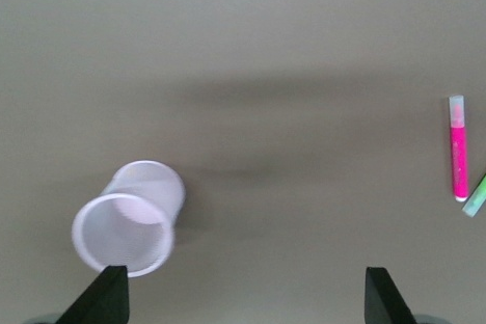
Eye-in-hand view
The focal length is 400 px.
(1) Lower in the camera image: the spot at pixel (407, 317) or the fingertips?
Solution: the spot at pixel (407, 317)
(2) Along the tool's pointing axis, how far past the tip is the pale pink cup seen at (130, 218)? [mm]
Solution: 295 mm
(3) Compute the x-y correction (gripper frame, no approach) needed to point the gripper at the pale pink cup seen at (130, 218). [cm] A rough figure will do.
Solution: 16 cm left, then 7 cm down
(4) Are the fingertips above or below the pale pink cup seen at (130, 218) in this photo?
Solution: below
